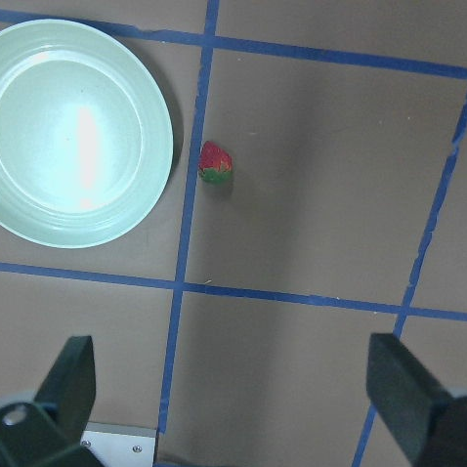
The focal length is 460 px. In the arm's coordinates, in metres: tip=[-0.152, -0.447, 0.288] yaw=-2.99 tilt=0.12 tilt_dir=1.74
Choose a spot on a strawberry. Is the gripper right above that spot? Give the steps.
Strawberry: pixel (214, 163)
Going straight down, the gripper lands at: (215, 182)
Error right in the picture ≈ -0.001 m
Error up in the picture ≈ 0.017 m
Picture right, in the arm's axes = (cos(yaw), sin(yaw)) = (cos(-2.99), sin(-2.99)) = (-0.989, -0.151)
Picture up, in the arm's axes = (-sin(yaw), cos(yaw)) = (0.151, -0.989)
Move = error right × picture right + error up × picture up = -0.001 × (-0.989, -0.151) + 0.017 × (0.151, -0.989) = (0.004, -0.017) m
Goal = tip + move = (-0.152, -0.447) + (0.004, -0.017) = (-0.148, -0.464) m
Distance to move = √(0.004² + (-0.017)²) = 0.017 m
Lined up (within 0.02 m)? 0.017 < 0.02, so yes
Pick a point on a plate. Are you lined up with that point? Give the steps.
Plate: pixel (60, 127)
Going straight down, the gripper lands at: (215, 182)
Error right in the picture ≈ -0.140 m
Error up in the picture ≈ 0.049 m
Picture right, in the arm's axes = (cos(yaw), sin(yaw)) = (cos(-2.99), sin(-2.99)) = (-0.989, -0.151)
Picture up, in the arm's axes = (-sin(yaw), cos(yaw)) = (0.151, -0.989)
Move = error right × picture right + error up × picture up = -0.140 × (-0.989, -0.151) + 0.049 × (0.151, -0.989) = (0.146, -0.027) m
Goal = tip + move = (-0.152, -0.447) + (0.146, -0.027) = (-0.006, -0.474) m
Distance to move = √(0.146² + (-0.027)²) = 0.148 m
Lined up (within 0.02 m)? 0.148 ≥ 0.02, so no
